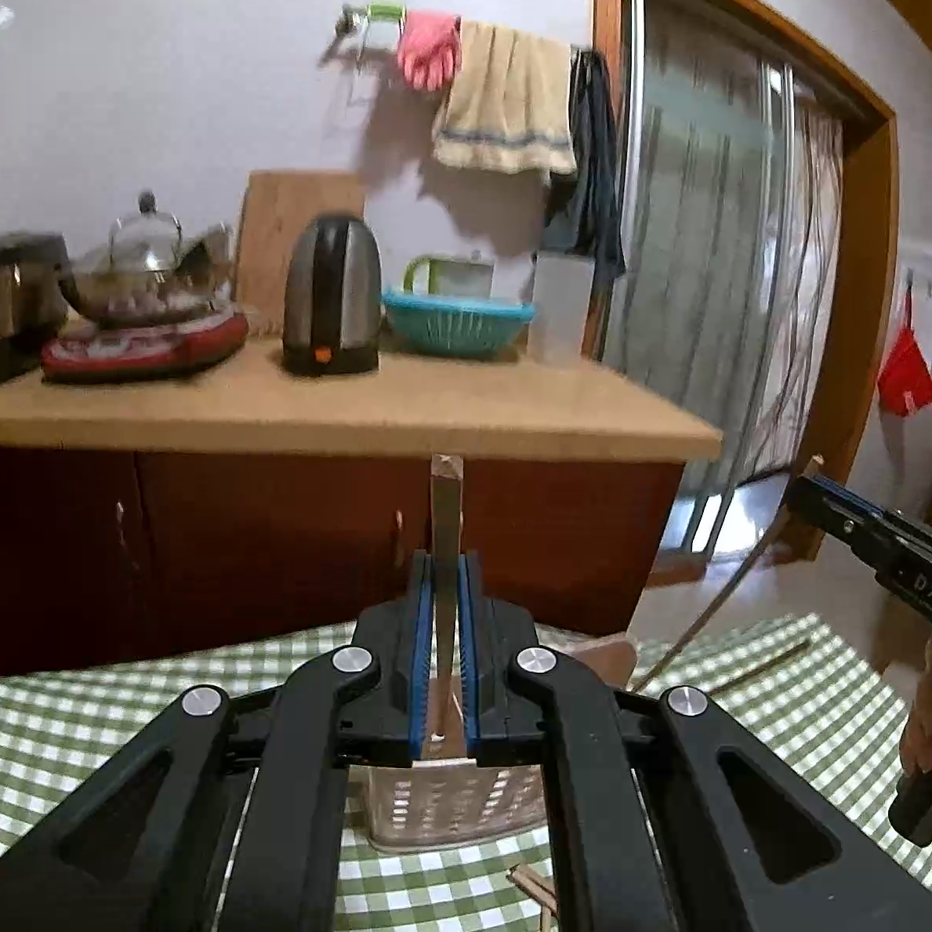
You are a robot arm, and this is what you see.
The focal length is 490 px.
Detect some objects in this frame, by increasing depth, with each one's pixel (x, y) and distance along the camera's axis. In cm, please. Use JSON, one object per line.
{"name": "red induction cooker", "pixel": [86, 353], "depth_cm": 53.0}
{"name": "black electric kettle", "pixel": [332, 317], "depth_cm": 61.6}
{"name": "pink rubber glove", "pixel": [428, 53], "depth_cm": 71.2}
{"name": "blue plastic basket", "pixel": [452, 326], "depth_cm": 78.7}
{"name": "beige towel", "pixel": [505, 110], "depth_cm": 81.3}
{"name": "wooden cutting board", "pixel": [278, 205], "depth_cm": 86.2}

